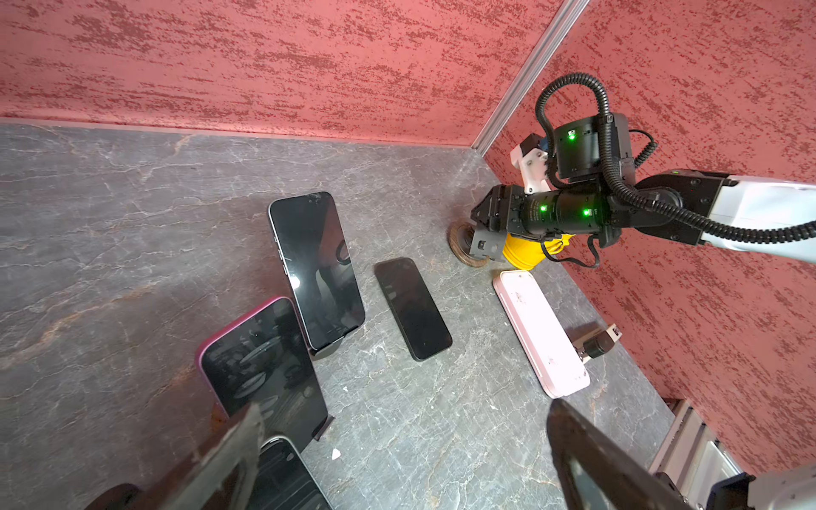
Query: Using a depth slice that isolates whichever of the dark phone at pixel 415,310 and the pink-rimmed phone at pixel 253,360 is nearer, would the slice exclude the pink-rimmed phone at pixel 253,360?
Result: no
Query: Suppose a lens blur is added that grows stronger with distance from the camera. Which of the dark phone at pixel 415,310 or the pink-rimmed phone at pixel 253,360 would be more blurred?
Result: the dark phone
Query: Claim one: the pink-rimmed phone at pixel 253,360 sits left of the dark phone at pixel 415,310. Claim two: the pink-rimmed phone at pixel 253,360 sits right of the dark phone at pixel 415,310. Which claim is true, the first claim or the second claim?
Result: the first claim
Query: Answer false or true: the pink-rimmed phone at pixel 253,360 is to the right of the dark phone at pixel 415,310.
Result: false
